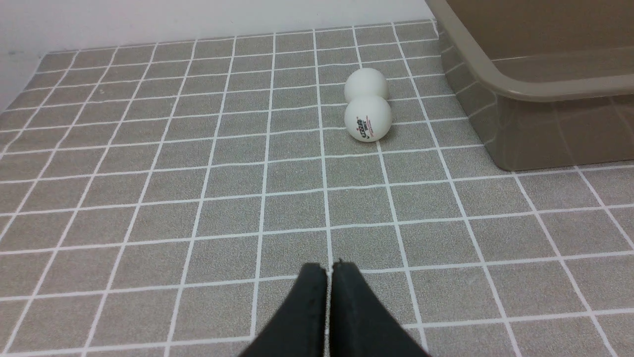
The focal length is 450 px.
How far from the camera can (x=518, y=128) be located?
11.78 inches

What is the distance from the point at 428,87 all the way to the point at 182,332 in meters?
0.32

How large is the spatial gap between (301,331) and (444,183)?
27.6 cm

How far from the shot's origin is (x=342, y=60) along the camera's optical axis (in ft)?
1.60

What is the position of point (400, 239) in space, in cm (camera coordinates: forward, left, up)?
(30.1, -5.5, -3.7)

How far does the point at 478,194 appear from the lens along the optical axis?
1.076 ft

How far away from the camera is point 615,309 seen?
0.26 metres

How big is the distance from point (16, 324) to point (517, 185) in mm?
345

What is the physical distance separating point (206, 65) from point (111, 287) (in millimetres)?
290

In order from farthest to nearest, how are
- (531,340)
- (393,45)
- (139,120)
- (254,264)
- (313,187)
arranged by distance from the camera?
(393,45) > (139,120) > (313,187) > (254,264) > (531,340)

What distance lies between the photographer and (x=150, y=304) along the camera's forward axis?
27.5cm

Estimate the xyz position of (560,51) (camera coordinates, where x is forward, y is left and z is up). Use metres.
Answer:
(0.459, -0.247, 0.135)

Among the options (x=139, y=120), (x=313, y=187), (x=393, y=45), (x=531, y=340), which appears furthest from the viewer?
(x=393, y=45)

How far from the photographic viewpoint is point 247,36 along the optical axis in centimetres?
54.4

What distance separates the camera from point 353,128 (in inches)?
14.72

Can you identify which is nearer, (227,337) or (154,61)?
(227,337)

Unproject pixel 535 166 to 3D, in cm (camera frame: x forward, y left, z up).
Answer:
(33.2, -16.0, 1.3)

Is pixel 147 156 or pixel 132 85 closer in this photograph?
pixel 147 156

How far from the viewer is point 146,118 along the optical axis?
427mm

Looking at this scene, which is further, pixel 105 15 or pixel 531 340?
pixel 105 15

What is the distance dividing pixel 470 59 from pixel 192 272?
227mm

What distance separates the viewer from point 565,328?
249 millimetres

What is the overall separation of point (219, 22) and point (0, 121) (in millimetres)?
253
